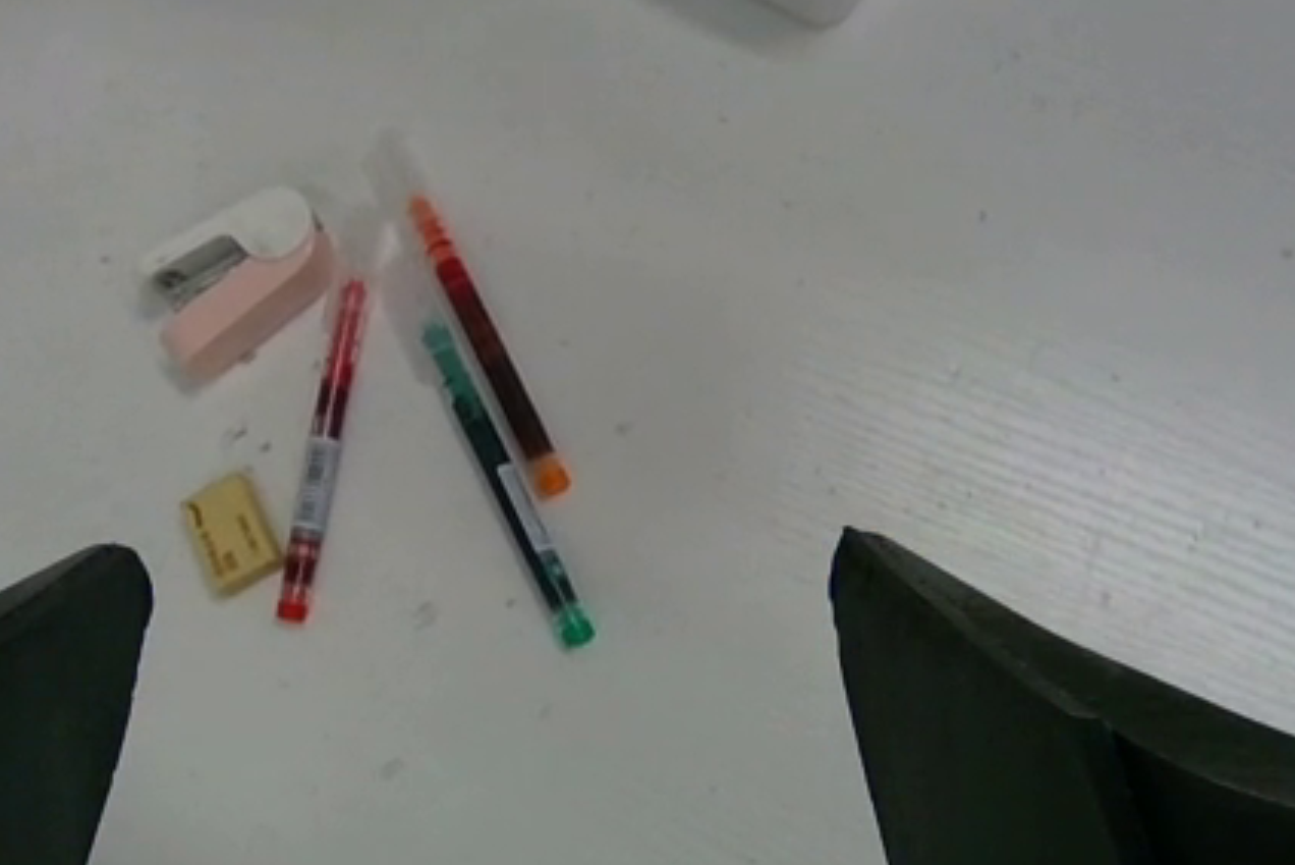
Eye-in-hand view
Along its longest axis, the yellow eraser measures 0.03 meters.
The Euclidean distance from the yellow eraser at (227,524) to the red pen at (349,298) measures 0.08 meters.
